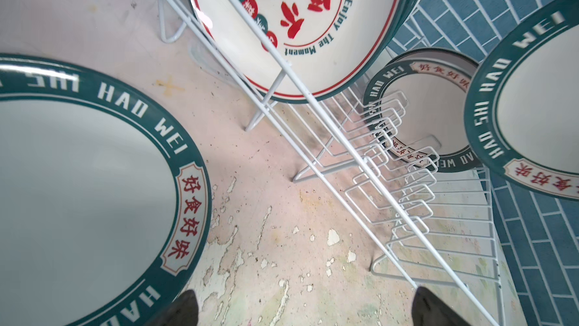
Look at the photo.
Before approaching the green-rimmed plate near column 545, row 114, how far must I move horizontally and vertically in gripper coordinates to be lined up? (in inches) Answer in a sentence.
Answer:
To line the gripper up with the green-rimmed plate near column 545, row 114 in its own frame, it should move 9.0 in to the right and 1.6 in up.
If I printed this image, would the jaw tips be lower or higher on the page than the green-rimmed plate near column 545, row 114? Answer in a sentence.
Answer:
The jaw tips are lower in the image.
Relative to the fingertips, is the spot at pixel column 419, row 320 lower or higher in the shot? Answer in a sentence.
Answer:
In the shot, the spot at pixel column 419, row 320 appears lower than the fingertips.
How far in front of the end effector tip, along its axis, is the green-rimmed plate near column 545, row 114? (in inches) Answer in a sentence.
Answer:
The gripper's remaining advance to be level with the green-rimmed plate near column 545, row 114 is 5.5 in.
